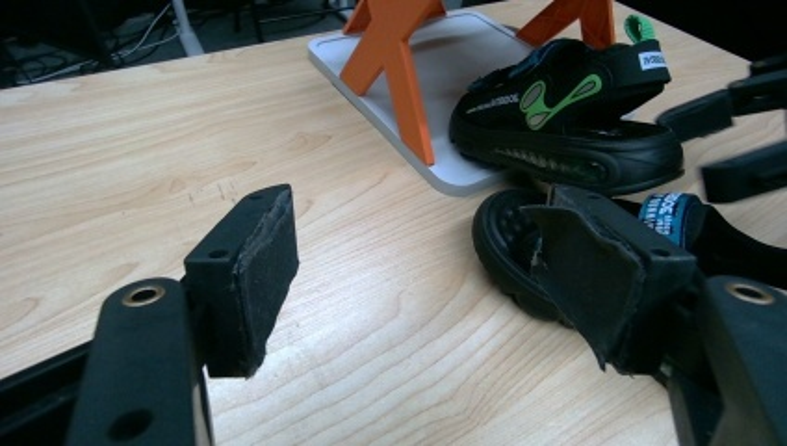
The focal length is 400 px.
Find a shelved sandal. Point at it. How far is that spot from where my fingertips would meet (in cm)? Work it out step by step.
Where the fingertips would meet: pixel (411, 205), depth ≈ 10.8 cm
Shelved sandal: pixel (539, 125), depth ≈ 25.2 cm
Forward = object depth - fingertip depth = 25.2 - 10.8 = 14.4 cm
Right of the fingertips ≈ 8.6 cm
Down from the fingertips ≈ -5.7 cm
Distance = √(forward² + right² + down²) = √(14.4² + 8.6² + (-5.7)²) = 17.7 cm
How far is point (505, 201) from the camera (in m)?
0.249
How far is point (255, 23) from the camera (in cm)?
167.3
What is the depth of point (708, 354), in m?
0.065
